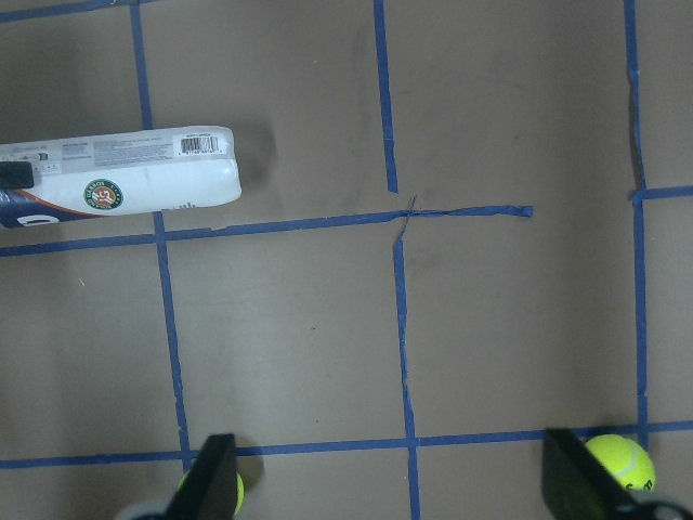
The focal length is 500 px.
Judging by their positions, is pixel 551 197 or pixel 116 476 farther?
pixel 116 476

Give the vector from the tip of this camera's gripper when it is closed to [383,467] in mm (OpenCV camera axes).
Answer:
(26, 163, 379)

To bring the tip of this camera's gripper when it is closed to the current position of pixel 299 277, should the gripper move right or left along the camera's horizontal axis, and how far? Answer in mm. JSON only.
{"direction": "left", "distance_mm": 63}

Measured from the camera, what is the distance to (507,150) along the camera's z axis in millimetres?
500

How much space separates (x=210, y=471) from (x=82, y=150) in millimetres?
411

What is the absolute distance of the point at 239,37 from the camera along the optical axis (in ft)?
1.649

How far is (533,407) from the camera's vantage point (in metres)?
0.524

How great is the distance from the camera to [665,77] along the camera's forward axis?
48.6cm

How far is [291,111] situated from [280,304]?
199mm

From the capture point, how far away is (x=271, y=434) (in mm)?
543

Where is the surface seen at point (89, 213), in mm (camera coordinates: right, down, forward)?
(-235, -44, 457)

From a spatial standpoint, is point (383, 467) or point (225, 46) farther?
point (383, 467)

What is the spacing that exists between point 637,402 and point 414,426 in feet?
0.759

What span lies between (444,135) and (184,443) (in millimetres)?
428

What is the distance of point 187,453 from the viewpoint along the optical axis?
549mm

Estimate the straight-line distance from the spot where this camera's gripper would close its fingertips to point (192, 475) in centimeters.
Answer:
6.4

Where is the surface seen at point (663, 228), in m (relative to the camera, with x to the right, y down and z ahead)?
(0.315, -0.034, 0.500)

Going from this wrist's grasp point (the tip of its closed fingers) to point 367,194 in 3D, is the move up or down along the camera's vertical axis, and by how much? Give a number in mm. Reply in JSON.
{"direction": "up", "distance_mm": 126}

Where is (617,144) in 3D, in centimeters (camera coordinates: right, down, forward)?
(26.6, -11.6, 49.5)

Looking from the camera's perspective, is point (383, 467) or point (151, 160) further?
point (383, 467)

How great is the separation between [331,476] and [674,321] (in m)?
0.390

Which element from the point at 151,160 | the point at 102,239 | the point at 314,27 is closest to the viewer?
the point at 151,160

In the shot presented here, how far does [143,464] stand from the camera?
0.554m

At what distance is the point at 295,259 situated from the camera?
522 millimetres

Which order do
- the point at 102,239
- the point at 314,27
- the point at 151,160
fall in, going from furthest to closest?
1. the point at 102,239
2. the point at 314,27
3. the point at 151,160

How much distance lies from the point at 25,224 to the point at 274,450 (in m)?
0.335

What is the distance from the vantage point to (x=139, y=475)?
1.821 ft
